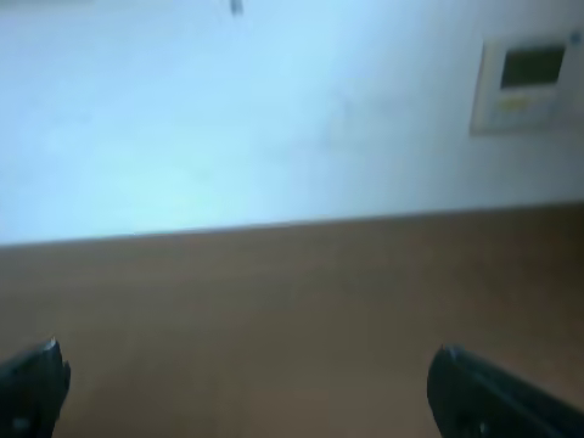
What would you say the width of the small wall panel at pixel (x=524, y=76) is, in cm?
14cm
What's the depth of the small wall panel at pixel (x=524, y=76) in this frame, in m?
0.57m
